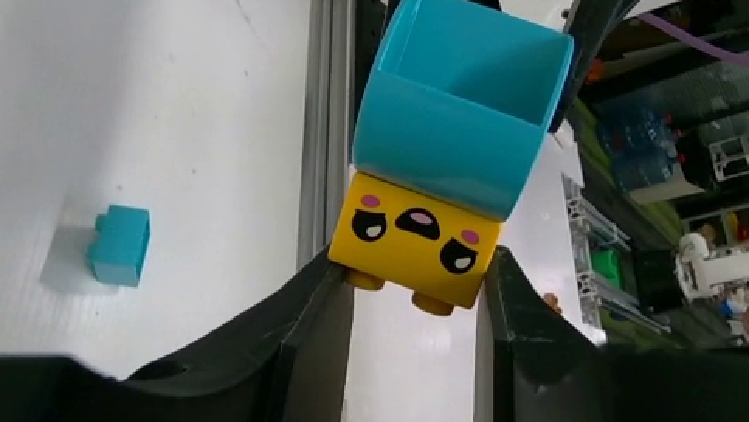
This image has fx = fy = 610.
**Question:** Whats the length of the cyan lego seen at (117,256)
Use millimetres. Return JSON.
**Answer:** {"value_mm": 41}

**Question:** how wide would u say the cyan lego seen at (117,256) is
Use millimetres. Return JSON.
**Answer:** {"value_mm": 23}

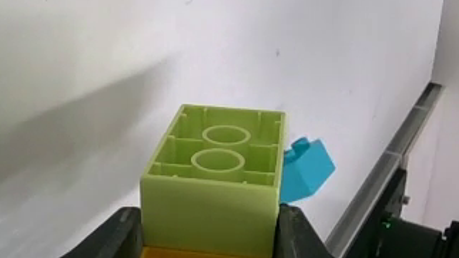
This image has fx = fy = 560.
**Question:** how wide would u say the lime brick seen at (210,183) is
Use millimetres. Return JSON.
**Answer:** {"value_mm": 32}

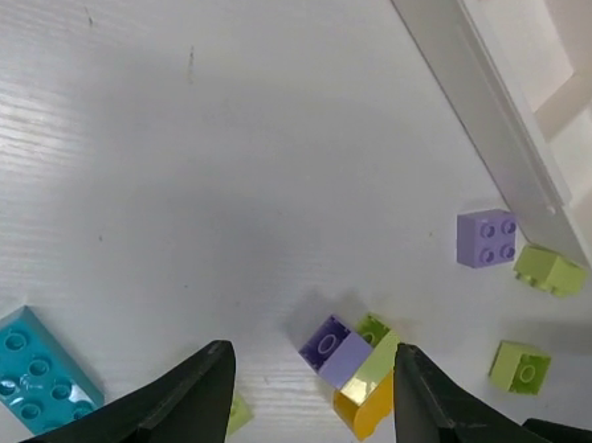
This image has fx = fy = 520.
**Question:** how wide would u say the purple lego seen at (486,232) is
Use millimetres. Return JSON.
**Answer:** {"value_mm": 36}

